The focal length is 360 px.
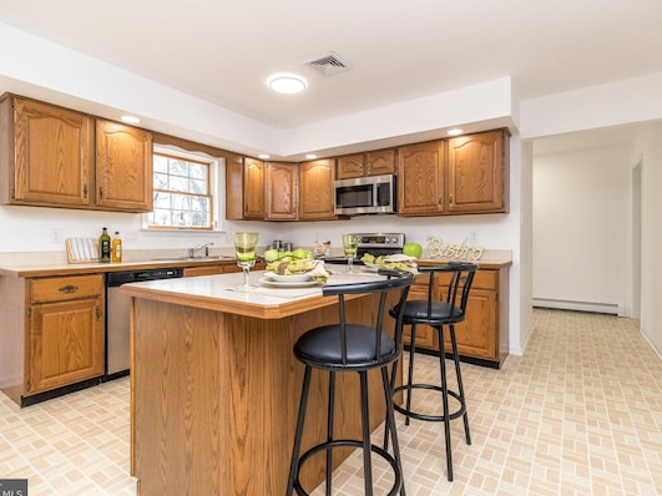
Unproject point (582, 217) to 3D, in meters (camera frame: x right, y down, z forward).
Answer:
(3.76, -0.46, 5.23)

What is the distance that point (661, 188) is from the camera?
3168 millimetres

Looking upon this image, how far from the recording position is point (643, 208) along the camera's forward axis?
12.7ft

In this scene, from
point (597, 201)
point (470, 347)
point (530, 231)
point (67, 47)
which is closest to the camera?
point (67, 47)

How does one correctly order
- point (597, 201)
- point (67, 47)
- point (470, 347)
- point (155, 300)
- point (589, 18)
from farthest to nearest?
point (597, 201) > point (470, 347) > point (67, 47) > point (589, 18) > point (155, 300)

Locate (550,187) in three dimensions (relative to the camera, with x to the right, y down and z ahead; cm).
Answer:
(344, -95, 549)

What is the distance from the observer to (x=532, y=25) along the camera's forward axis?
221cm

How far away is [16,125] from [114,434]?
2.17 m

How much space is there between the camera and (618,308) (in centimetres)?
497

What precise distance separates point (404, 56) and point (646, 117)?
6.99ft

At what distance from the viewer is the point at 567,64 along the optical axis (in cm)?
270

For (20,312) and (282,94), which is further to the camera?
(282,94)

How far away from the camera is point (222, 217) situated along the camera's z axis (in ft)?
14.2

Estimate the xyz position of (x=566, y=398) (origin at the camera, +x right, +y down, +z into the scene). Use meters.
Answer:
(1.65, 1.05, 2.48)

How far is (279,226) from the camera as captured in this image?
17.3 feet

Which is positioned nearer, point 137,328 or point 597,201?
point 137,328

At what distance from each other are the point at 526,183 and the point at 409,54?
2.05m

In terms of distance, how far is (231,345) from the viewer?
1.23 metres

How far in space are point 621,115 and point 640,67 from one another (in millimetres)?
380

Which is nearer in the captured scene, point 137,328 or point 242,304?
point 242,304

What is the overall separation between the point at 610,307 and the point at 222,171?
5628mm

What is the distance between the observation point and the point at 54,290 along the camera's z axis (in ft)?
8.31

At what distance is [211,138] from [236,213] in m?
0.93
